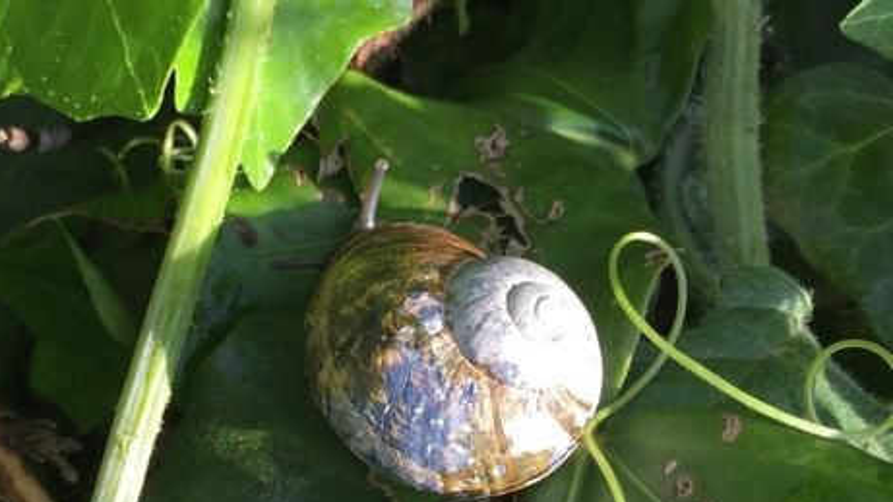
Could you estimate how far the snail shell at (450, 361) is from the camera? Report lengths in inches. Maybe 8.4 inches.
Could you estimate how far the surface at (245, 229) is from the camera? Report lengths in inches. Maybe 8.9 inches.
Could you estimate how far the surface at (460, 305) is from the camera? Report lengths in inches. Maybe 8.3 inches.
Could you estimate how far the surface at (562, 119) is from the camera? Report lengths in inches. Maybe 9.1 inches.
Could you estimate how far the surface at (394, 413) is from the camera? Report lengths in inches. Maybe 8.3 inches.
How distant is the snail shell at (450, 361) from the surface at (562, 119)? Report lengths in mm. Straight line: 35 millimetres.
